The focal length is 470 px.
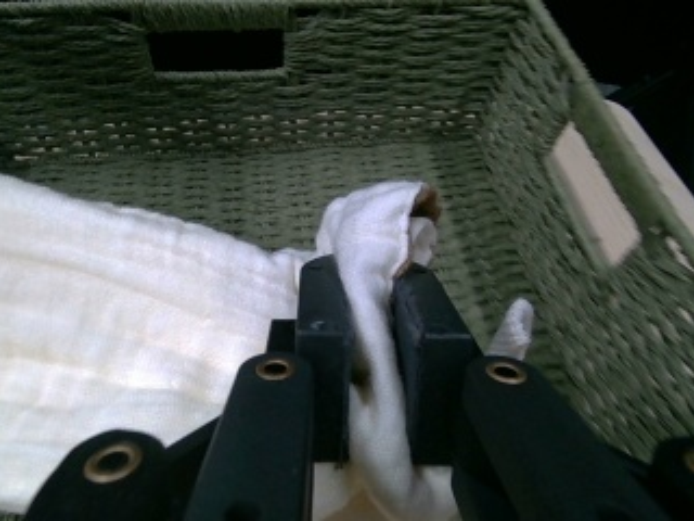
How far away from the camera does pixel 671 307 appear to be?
0.643 ft

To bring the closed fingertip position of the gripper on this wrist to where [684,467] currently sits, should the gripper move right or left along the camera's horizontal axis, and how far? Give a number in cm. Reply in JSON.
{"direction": "right", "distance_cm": 3.5}

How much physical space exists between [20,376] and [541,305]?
276 mm

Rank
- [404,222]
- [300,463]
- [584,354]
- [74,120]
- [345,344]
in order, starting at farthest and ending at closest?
[74,120], [584,354], [404,222], [345,344], [300,463]

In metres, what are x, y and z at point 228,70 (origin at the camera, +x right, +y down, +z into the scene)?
(-0.082, -0.132, 0.321)

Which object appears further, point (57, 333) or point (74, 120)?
point (74, 120)

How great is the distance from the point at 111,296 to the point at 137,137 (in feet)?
0.91

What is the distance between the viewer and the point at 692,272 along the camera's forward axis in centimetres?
18.6

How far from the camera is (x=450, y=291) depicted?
0.987ft

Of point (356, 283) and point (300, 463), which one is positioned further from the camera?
point (356, 283)

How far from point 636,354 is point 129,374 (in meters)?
0.21

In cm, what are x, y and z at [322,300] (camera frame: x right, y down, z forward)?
(-0.4, 0.7, 8.1)

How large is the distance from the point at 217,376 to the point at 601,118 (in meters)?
0.22

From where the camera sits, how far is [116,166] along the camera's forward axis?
33.2cm

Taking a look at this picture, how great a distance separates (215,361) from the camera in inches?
3.38

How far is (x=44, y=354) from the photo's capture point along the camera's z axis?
0.269ft

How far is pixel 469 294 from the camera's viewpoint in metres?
0.30

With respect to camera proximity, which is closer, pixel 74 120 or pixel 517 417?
pixel 517 417

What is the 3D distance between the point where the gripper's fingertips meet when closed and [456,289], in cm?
20.2

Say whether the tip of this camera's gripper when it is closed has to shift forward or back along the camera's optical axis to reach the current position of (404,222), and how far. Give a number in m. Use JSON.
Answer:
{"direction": "back", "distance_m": 0.020}

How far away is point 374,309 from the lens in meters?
0.09

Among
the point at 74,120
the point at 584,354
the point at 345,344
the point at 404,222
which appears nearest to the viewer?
the point at 345,344

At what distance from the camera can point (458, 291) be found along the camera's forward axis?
301 mm

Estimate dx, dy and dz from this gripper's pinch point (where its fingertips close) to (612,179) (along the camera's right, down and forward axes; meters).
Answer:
(0.120, -0.044, 0.111)

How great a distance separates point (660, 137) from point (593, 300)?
1125 mm

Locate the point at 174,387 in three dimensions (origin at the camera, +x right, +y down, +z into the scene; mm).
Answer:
(-31, 23, 83)

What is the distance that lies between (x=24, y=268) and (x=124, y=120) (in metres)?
0.27
